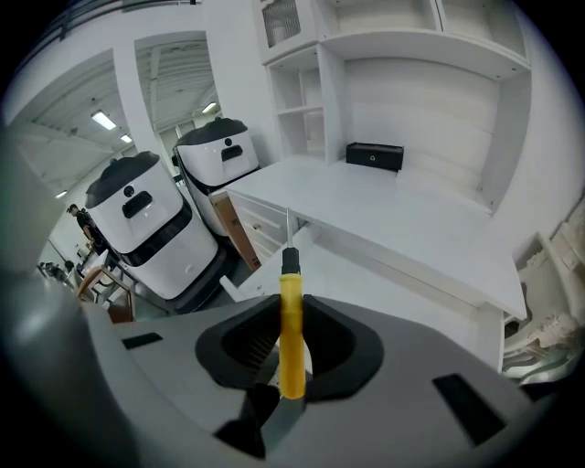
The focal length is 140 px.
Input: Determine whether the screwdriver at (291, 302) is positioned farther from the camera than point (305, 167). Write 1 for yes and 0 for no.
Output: 0
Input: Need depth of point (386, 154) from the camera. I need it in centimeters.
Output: 43.9 centimeters
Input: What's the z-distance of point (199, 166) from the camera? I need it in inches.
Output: 29.0 inches
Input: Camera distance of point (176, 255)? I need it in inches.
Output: 26.5 inches
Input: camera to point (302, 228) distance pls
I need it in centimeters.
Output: 35.4 centimeters
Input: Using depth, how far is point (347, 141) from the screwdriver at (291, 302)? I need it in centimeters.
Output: 77.1 centimeters
